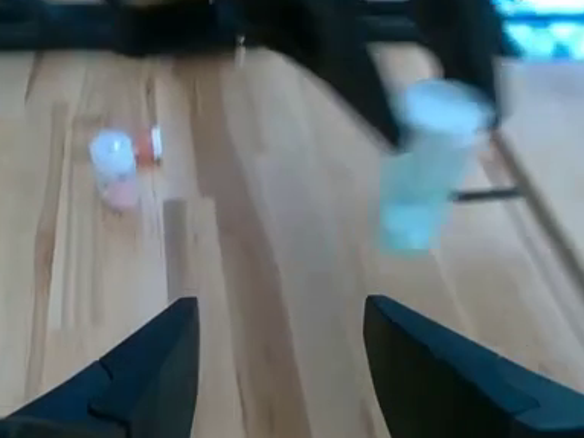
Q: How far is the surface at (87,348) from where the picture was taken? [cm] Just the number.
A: 33.4
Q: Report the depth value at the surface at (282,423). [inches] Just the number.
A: 12.8
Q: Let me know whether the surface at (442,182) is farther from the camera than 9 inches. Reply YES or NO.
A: NO.
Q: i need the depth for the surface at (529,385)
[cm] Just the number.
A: 6.9
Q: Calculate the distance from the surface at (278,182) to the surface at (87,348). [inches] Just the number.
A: 8.6
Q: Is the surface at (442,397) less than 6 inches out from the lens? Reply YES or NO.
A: YES.
